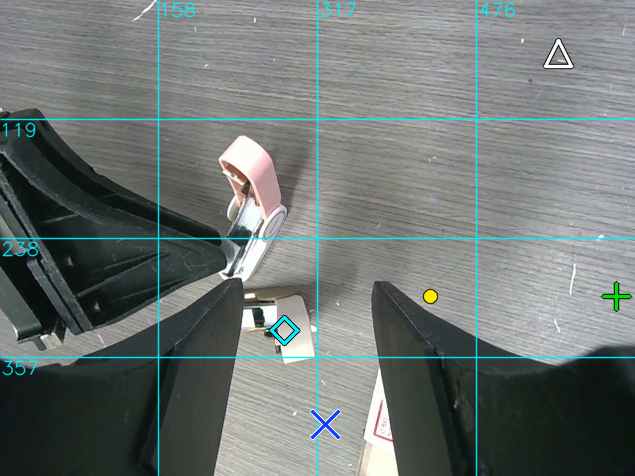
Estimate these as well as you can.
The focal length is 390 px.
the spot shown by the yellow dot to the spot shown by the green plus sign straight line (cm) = 9
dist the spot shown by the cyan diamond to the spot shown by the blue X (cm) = 12
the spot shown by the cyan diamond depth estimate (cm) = 18
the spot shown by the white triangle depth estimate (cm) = 19
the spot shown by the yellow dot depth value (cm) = 23
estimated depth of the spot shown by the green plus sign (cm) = 20
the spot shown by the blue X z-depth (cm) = 26
